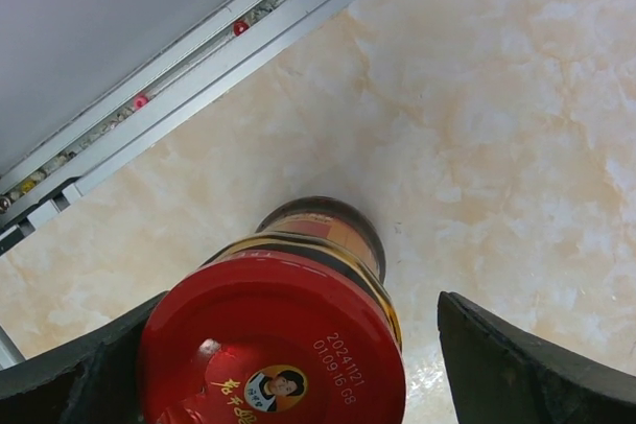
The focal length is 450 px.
whats the distance to the red-lid jar at 271,376 from the gripper fingers
I need it in millimeters. Number only. -> 48
